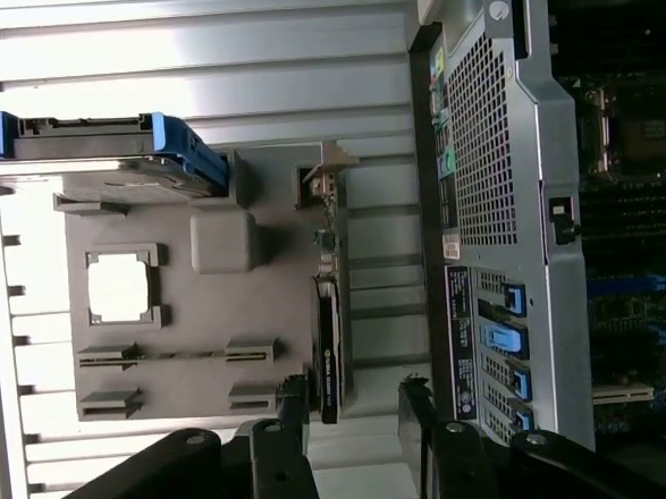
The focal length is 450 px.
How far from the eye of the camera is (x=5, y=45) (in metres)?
0.349

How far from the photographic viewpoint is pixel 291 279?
34.7 centimetres

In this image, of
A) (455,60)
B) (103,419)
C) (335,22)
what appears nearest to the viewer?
(455,60)

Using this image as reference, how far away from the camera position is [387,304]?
354 millimetres

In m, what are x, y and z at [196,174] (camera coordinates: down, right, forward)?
(-0.041, -0.075, 0.245)

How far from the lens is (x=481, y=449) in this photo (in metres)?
0.095

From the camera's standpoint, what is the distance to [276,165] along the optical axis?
1.136 ft

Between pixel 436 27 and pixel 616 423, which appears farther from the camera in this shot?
pixel 616 423

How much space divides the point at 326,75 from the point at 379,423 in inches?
10.98

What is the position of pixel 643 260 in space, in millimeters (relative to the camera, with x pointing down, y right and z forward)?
(8, 236, 338)

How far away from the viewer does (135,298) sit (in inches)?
12.91

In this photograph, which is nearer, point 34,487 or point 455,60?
point 455,60

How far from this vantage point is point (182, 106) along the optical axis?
0.351 metres

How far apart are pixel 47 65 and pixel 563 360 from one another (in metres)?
0.409

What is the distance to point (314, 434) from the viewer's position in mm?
355

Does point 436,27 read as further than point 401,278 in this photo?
No

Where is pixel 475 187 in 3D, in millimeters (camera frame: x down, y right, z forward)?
(-36, 84, 264)

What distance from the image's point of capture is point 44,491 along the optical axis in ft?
1.157

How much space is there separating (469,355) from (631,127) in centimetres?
20.9

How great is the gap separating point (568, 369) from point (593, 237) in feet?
0.563

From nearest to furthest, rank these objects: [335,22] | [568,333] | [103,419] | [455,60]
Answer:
[568,333] < [455,60] < [103,419] < [335,22]

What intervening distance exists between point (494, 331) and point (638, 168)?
0.684ft

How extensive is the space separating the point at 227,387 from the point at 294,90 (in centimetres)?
23.8
